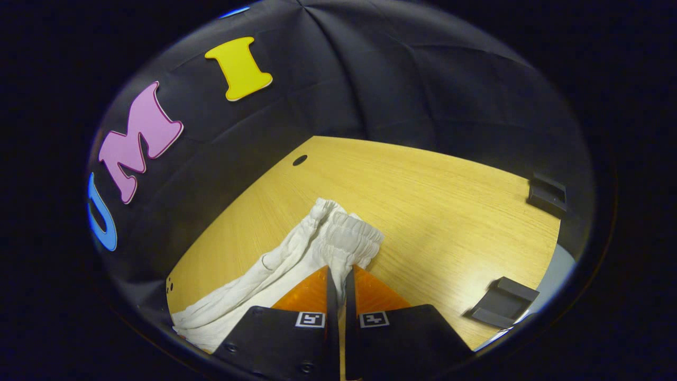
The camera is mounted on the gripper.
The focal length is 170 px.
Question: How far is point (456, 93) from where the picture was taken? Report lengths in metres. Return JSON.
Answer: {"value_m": 0.361}

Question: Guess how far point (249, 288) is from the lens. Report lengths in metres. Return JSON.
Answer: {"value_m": 0.173}

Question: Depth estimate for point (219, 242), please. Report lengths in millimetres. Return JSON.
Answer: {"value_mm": 381}

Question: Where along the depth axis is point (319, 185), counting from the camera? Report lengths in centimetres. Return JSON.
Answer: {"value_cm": 35.3}

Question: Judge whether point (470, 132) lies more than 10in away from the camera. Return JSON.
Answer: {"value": true}

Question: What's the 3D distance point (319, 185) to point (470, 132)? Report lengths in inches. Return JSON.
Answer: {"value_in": 22.0}

